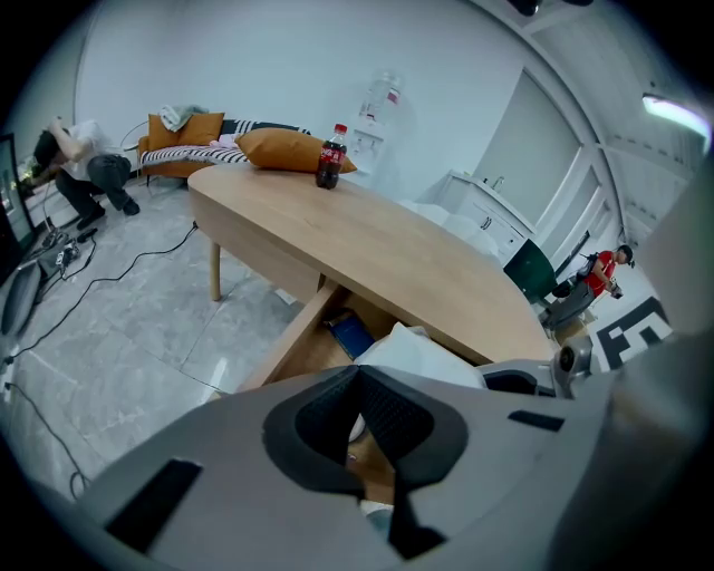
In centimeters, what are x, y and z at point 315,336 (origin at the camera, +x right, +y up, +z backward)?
(-5.6, -6.8, -21.9)

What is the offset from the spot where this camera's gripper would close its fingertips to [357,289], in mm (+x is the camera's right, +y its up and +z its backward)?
(-7, 50, -67)

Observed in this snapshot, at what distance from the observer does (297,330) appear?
158 mm

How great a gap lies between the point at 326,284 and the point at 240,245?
0.20m

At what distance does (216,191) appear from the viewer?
0.731ft

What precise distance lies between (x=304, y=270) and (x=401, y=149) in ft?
5.58

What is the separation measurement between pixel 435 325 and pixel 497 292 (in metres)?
0.26

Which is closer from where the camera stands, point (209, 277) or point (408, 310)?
point (408, 310)

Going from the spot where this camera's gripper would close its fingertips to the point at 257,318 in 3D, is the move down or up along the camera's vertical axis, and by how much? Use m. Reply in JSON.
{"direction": "down", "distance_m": 0.063}

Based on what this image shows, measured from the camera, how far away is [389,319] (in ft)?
0.92

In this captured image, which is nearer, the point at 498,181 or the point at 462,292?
the point at 462,292

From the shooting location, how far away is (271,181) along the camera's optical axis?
32.6 cm

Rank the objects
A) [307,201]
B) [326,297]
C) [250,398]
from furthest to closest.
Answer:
[307,201] → [326,297] → [250,398]

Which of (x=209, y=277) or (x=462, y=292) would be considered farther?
(x=209, y=277)

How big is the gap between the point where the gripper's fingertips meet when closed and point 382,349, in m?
0.02

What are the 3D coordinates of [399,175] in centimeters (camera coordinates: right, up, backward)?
(42.0, 108.0, -144.9)

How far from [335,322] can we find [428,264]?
174mm

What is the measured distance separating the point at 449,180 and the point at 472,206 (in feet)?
1.42

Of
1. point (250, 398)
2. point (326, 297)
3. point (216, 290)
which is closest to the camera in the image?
point (250, 398)

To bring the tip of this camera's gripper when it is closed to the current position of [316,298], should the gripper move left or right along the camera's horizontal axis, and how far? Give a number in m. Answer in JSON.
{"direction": "left", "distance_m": 0.055}

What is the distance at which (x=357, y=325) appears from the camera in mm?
237

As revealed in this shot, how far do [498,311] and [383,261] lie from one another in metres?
0.22

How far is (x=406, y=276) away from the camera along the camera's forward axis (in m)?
0.21

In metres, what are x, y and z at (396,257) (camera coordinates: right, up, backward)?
(0.058, 0.043, -0.241)

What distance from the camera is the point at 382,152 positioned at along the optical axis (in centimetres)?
109.9

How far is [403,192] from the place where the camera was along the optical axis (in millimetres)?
1554

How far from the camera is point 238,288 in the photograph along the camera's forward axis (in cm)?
60.4
